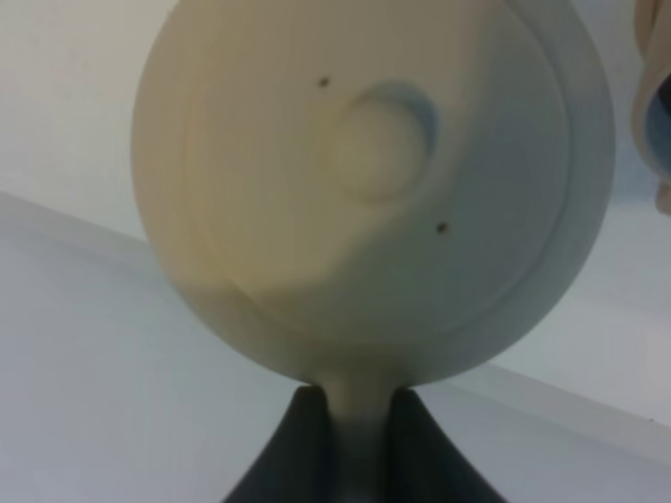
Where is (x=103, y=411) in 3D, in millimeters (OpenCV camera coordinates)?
(-154, 109, 429)

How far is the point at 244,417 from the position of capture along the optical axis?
0.434 m

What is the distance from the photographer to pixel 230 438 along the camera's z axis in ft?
1.425

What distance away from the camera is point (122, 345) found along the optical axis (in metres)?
0.431

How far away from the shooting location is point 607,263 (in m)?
0.259

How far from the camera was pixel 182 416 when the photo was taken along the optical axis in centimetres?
43.3

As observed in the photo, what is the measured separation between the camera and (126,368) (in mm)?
430

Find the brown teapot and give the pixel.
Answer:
(367,189)

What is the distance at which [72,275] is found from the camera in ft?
1.431

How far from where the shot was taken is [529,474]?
381 millimetres

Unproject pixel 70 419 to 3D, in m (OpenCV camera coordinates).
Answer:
(-0.175, 0.114, 0.427)
